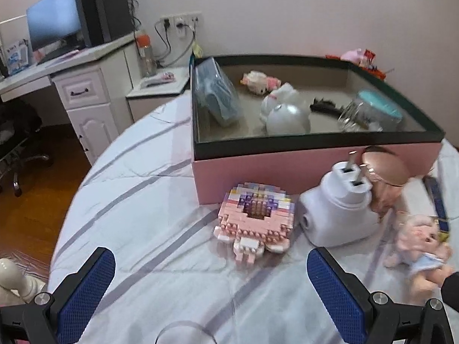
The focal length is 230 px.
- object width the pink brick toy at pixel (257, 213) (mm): 51
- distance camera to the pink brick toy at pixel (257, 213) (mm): 156
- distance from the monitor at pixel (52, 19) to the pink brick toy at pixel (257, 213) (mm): 1706
